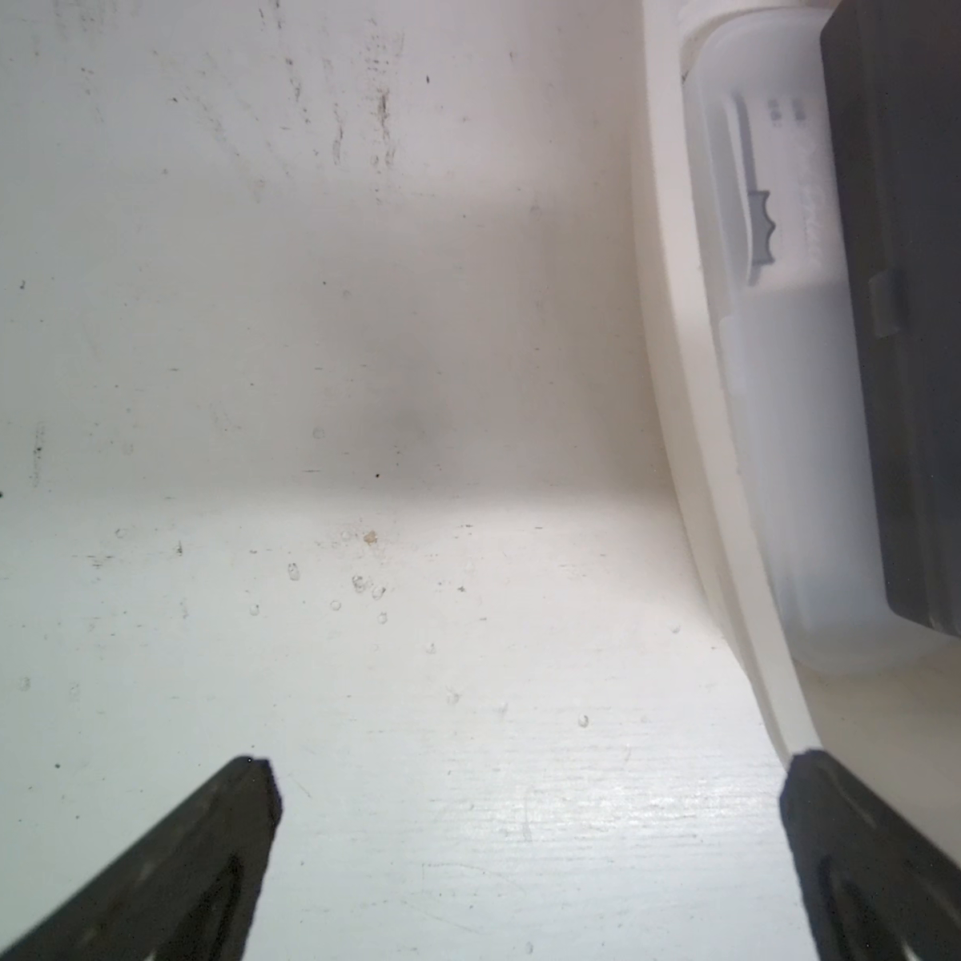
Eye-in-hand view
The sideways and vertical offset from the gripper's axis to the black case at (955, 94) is 13cm to the right and 11cm up.
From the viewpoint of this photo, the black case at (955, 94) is 16cm away.
